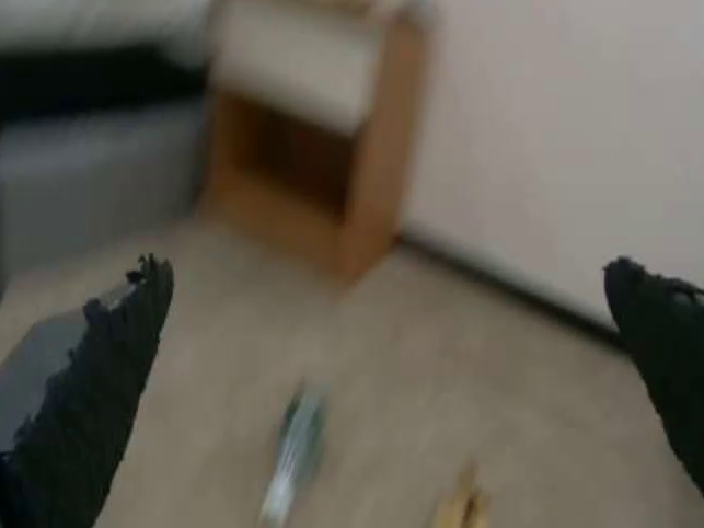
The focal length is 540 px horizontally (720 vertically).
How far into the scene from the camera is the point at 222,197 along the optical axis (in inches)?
47.50

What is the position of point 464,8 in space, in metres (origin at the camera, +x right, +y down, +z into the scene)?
(0.270, -0.459, 1.286)

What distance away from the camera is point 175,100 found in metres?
1.113

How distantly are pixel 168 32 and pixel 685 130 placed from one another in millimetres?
1069

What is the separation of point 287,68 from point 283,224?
25.1cm

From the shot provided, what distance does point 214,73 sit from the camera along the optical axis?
1.209 meters

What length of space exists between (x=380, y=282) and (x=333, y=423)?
1.200 ft

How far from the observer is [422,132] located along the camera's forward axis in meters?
1.390

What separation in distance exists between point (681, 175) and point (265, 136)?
3.085 ft

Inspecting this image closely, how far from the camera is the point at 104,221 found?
1008mm

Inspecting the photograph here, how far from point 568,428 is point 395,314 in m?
0.331

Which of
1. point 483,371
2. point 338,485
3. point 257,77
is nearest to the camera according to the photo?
point 338,485

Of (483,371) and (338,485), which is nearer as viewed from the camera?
(338,485)

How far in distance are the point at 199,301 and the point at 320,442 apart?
290 millimetres

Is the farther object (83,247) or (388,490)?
(83,247)

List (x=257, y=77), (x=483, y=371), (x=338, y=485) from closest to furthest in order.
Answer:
1. (x=338, y=485)
2. (x=483, y=371)
3. (x=257, y=77)

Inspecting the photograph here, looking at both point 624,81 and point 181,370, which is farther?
point 624,81

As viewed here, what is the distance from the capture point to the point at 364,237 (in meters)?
1.132

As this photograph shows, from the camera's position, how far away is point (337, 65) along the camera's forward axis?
109.0 centimetres

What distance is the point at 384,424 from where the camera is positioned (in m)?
0.769

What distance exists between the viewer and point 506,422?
2.791ft

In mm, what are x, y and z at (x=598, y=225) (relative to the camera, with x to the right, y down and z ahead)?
(566, -66, 1224)

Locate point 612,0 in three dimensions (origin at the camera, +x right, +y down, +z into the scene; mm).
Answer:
(551, -418, 1133)
